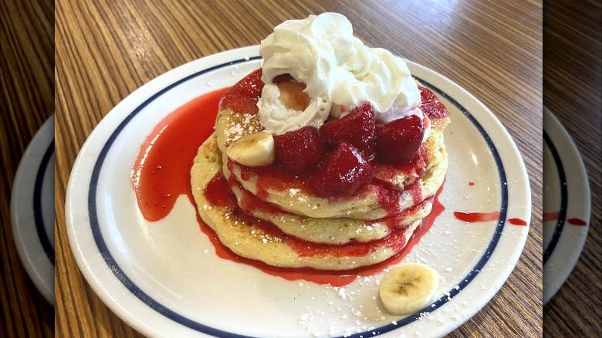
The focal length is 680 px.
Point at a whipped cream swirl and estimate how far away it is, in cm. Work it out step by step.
Location: (331, 73)
Opposite edges: (262, 65), (416, 86)
Apparent span = sqrt((416 - 262)**2 + (86 - 65)**2) = 155 px
True span ~ 8.8 cm
Distance from the camera = focal length * true span / apparent span = 680 * 8.8 / 155 = 38.6 cm
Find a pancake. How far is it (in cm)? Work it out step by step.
Location: (279, 244)
Opposite edges: (194, 196), (382, 261)
Apparent span = sqrt((382 - 194)**2 + (261 - 196)**2) = 199 px
True span ~ 11.4 cm
Distance from the camera = focal length * true span / apparent span = 680 * 11.4 / 199 = 39.0 cm
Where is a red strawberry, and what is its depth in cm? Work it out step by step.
Location: (342, 173)
Opposite edges: (313, 190), (365, 158)
Apparent span = sqrt((365 - 313)**2 + (190 - 158)**2) = 61 px
True span ~ 3.2 cm
Distance from the camera = focal length * true span / apparent span = 680 * 3.2 / 61 = 35.7 cm
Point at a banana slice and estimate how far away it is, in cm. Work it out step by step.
Location: (408, 288)
Opposite edges: (383, 302), (436, 272)
Apparent span = sqrt((436 - 383)**2 + (302 - 272)**2) = 61 px
True span ~ 3.2 cm
Distance from the camera = focal length * true span / apparent span = 680 * 3.2 / 61 = 35.7 cm
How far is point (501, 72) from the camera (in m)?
0.53
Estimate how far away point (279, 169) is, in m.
0.37
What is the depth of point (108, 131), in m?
0.43
